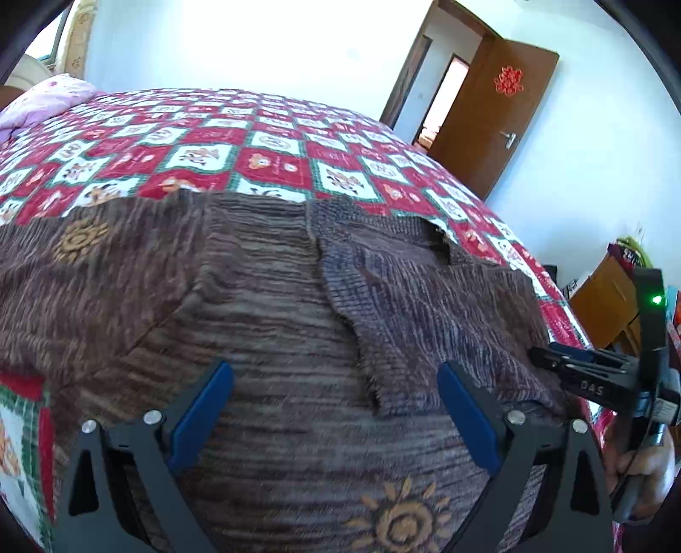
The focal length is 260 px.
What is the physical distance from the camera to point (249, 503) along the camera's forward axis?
72 mm

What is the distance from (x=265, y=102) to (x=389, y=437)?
932mm

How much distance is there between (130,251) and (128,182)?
133 mm

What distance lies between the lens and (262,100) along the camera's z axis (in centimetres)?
71.7

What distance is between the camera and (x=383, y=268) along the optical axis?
20.3 cm

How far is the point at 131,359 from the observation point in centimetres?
9.1

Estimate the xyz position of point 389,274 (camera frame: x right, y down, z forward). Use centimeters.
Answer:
(4.4, -1.2, 20.0)

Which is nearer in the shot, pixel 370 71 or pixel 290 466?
pixel 290 466

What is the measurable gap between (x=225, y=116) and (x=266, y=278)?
1.598 feet

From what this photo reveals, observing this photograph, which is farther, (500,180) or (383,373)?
(500,180)

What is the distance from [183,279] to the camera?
0.414 feet

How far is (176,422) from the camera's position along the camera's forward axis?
0.201 ft

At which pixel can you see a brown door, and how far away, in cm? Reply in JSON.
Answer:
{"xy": [494, 123], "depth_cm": 163.5}

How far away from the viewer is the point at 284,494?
0.08 metres

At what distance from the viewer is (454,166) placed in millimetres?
2188

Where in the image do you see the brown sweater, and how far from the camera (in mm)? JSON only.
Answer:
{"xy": [264, 306], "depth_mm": 141}

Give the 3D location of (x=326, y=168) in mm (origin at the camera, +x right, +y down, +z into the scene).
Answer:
(-9, -169, 334)

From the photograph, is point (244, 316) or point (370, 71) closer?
point (244, 316)

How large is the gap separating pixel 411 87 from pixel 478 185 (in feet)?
7.98

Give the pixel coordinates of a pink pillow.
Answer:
(47,98)
